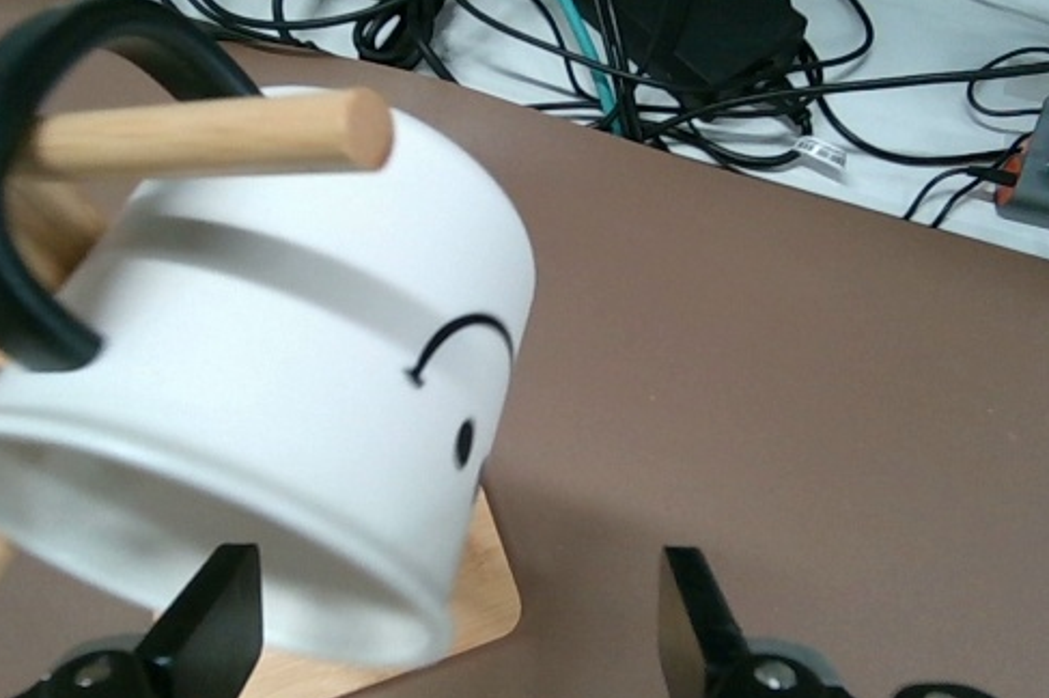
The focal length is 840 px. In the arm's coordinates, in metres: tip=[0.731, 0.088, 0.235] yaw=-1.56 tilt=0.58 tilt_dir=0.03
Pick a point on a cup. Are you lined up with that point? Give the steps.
Cup: at (270, 408)
Where the gripper would land: (458, 605)
Error right in the image ≈ -0.022 m
Error up in the image ≈ 0.018 m
Image right, in the arm's axes = (cos(yaw), sin(yaw)) = (cos(-1.56), sin(-1.56)) = (0.011, -1.000)
Image up, in the arm's axes = (-sin(yaw), cos(yaw)) = (1.000, 0.011)
Move = error right * image right + error up * image up = -0.022 * (0.011, -1.000) + 0.018 * (1.000, 0.011) = (0.018, 0.022) m
Target = tip + move = (0.731, 0.088) + (0.018, 0.022) = (0.749, 0.110) m
Length of the move = sqrt(0.018^2 + 0.022^2) = 0.028 m
Lined up (within 0.02 m)? 0.028 >= 0.02, so no
